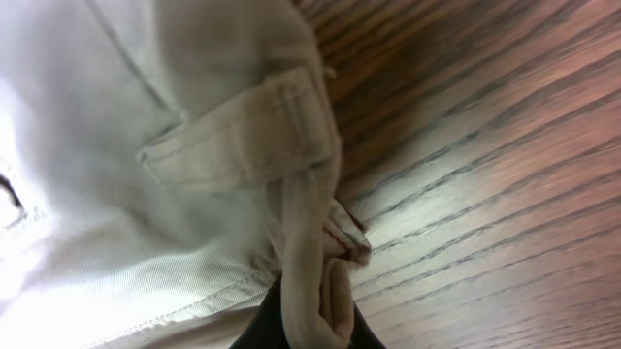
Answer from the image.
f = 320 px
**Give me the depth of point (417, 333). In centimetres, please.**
approximately 11.6 cm

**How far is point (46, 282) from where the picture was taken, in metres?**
approximately 0.115 m

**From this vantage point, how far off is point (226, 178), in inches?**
approximately 3.4 in

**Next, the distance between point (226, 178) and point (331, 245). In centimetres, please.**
approximately 3.7 cm

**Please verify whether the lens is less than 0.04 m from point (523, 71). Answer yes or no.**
no

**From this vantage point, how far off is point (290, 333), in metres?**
approximately 0.061 m

